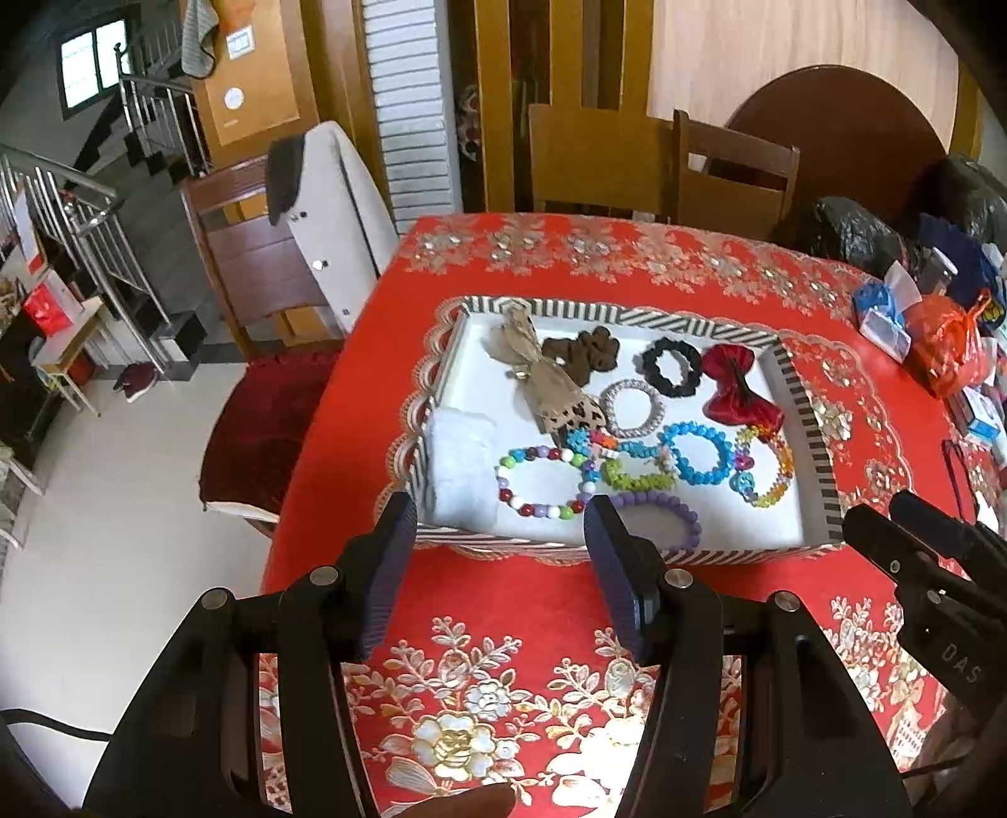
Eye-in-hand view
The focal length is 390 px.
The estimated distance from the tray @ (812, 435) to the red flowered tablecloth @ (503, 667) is 311 millimeters.
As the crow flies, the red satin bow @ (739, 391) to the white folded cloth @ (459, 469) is 259 millimeters.
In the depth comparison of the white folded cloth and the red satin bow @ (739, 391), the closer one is the white folded cloth.
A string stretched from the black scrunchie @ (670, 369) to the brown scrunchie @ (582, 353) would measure 90 millimeters.
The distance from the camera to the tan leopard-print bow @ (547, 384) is 297 millimeters.
